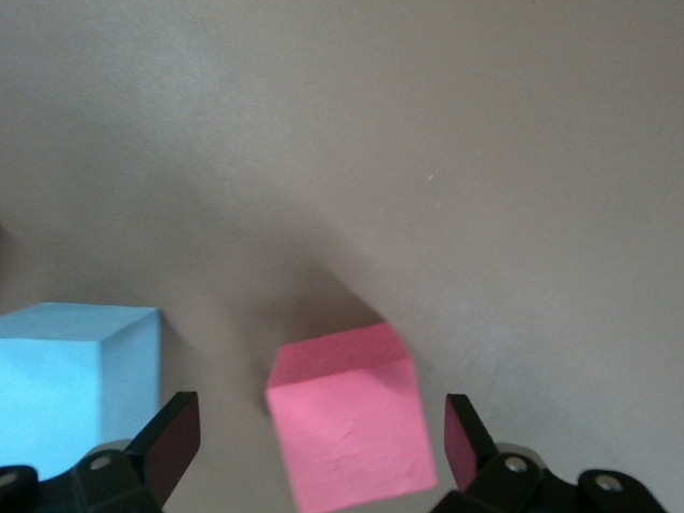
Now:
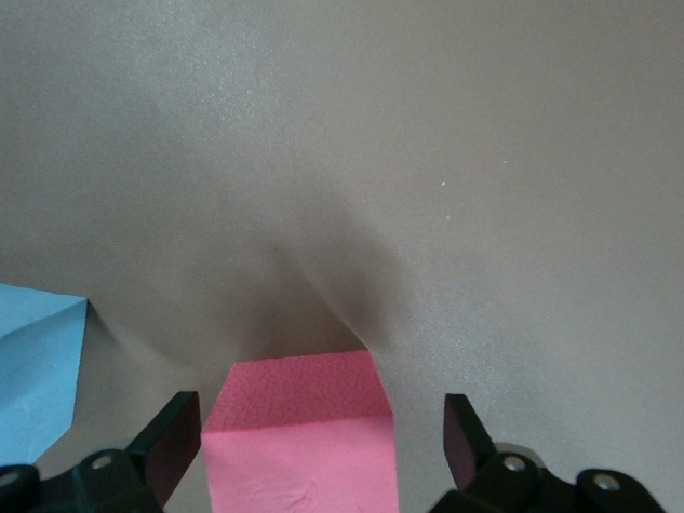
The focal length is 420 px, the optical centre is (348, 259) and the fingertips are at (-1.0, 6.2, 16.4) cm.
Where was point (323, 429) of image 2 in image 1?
[357, 376]
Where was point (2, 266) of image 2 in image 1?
[92, 289]
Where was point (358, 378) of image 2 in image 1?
[381, 341]
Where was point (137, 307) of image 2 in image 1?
[198, 310]
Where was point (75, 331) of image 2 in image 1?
[152, 334]
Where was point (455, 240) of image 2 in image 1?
[448, 224]
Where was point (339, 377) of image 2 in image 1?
[366, 343]
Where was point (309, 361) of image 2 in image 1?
[340, 336]
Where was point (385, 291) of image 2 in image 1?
[395, 275]
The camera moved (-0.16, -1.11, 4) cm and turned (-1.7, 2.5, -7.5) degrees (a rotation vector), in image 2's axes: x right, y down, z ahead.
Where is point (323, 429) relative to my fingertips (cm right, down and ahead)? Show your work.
Match in image 1: (357, 376)
Lens distortion: small
Without the rotation = (357, 376) rotated by (1.7, -2.5, 7.5) degrees = (324, 362)
Parallax in y = 362 − 429 = -67 px
Pixels from centre = 362 − 259 = 103 px
Depth = (focal length × move down − pixels from centre × move ahead) / parallax = (420 × (-1.11) − 103 × 4) / (-67) = (-466.2 − 412) / (-67) = -878.2 / (-67) = 13.1 cm
Right of the camera = (x − centre x) × depth / focal length = (323 − 348) × 13.1 / 420 = -0.8 cm
Down from the camera = (y − centre y) × depth / focal length = (429 − 259) × 13.1 / 420 = 5.3 cm
From the fingertips = (right, down, depth) − fingertips = (-0.8, 5.3, 13.1) − (-1.0, 6.2, 16.4) = (0.2, -0.9, -3.3) cm
Would the fingertips close on that exact spot? maybe
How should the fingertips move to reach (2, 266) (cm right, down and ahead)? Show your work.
Match in image 1: (92, 289)
Lens distortion: small
Without the rotation = (92, 289) rotated by (1.7, -2.5, 7.5) degrees = (65, 241)
Parallax in x = 65 − 2 = 63 px
Pixels from centre = 65 − 348 = -283 px
Depth = (focal length × move right − pixels from centre × move ahead) / parallax = (420 × (-0.16) − (-283) × 4) / 63 = (-67.2 − (-1132)) / 63 = 1064.8 / 63 = 16.9 cm
Right of the camera ≈ -14.1 cm
Down from the camera ≈ 0.3 cm
From the fingertips = (right, down, depth) − fingertips = (-14.1, 0.3, 16.9) − (-1.0, 6.2, 16.4) = (-13.1, -5.9, 0.5) cm
Would the fingertips close on that exact spot? no
